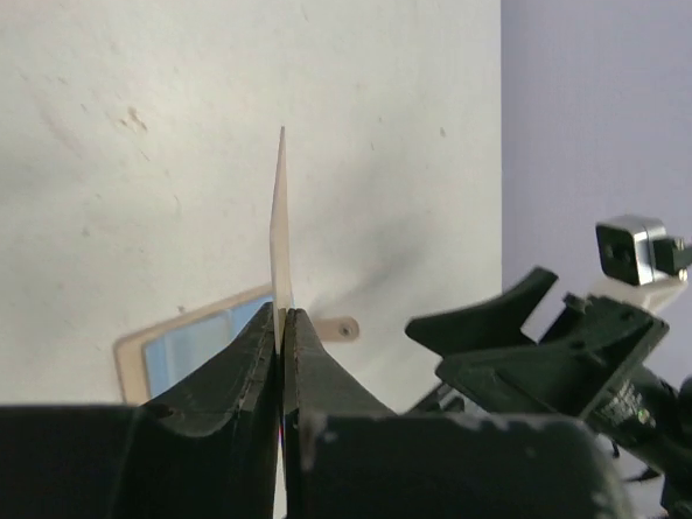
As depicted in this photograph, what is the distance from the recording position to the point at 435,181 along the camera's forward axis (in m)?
0.611

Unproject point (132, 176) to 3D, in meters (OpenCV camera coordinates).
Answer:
(-0.133, -0.051, 0.302)

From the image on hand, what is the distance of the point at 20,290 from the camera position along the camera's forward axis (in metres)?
0.257

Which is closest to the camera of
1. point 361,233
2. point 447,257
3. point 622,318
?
point 622,318

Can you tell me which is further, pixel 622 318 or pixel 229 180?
pixel 229 180

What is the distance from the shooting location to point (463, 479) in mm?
31

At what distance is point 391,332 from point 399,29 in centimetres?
31.9

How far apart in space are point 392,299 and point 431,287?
8.5 centimetres

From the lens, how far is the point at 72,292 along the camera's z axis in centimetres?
28.0

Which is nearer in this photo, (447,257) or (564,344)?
(564,344)

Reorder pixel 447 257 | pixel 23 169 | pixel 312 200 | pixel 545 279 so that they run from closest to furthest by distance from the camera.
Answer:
pixel 23 169
pixel 545 279
pixel 312 200
pixel 447 257

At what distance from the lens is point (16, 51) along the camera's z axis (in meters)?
0.244

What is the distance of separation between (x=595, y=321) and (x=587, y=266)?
46.5 centimetres

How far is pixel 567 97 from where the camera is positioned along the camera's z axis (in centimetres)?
72.2

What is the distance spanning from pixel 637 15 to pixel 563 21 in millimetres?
87

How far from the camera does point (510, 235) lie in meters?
0.822

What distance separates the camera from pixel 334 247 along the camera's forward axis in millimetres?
471

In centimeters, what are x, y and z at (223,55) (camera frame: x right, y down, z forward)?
(-8.7, -14.4, 34.9)

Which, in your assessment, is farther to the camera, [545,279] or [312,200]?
[312,200]

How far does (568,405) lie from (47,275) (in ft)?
1.016

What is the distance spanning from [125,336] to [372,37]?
356 mm

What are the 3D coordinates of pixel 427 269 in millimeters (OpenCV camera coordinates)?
(97, 13, 619)

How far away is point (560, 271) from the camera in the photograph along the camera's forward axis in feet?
2.593
